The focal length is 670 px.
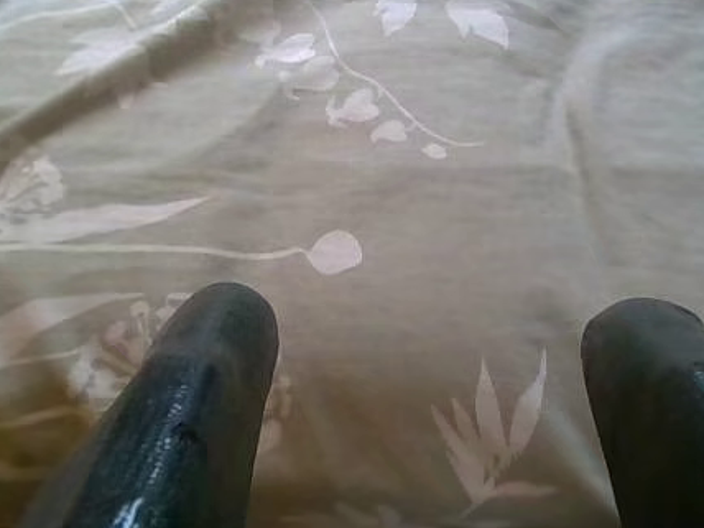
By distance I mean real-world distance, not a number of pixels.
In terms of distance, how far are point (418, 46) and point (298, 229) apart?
0.387 feet

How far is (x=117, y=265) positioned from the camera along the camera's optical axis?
0.897ft

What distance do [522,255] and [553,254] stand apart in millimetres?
14

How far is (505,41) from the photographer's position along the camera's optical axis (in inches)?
13.15

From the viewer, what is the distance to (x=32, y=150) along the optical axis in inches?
11.54

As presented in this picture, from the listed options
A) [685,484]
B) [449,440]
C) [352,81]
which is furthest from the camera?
[352,81]

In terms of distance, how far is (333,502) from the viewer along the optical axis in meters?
0.273

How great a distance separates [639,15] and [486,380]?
0.219 m

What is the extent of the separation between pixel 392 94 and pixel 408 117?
1.5 cm

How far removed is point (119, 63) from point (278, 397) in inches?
6.84

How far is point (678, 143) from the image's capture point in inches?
12.15

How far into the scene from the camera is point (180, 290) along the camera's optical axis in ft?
0.890

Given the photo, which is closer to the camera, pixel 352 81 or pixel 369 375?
pixel 369 375

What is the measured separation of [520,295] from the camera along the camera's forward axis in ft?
0.896

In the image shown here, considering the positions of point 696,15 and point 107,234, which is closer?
point 107,234

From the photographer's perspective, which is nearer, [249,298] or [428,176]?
[249,298]

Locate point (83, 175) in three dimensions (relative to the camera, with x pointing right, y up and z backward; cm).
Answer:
(-11.5, 3.8, -29.0)

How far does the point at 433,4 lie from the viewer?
34.4 centimetres

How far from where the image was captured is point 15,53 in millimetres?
317

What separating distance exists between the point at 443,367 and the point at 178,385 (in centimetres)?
20.2

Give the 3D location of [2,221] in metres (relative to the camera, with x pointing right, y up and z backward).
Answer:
(-0.143, 0.017, -0.279)

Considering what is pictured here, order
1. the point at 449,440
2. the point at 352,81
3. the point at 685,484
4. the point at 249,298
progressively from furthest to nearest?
the point at 352,81 > the point at 449,440 > the point at 249,298 > the point at 685,484

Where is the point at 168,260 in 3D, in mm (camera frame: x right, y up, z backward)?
(-75, 1, -276)
